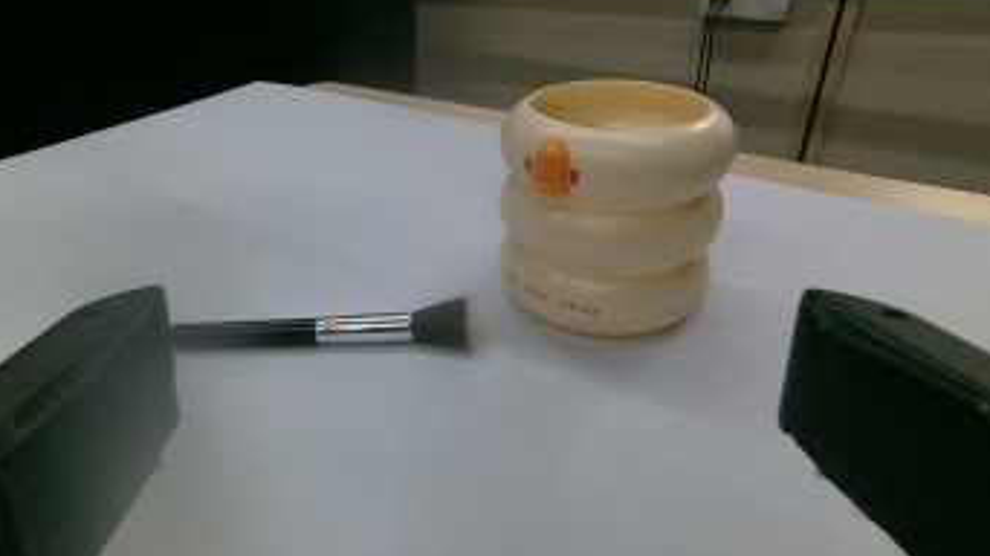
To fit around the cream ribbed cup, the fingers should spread 0.095 m.
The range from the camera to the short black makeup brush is 0.296 m.
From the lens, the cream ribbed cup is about 0.252 m away.
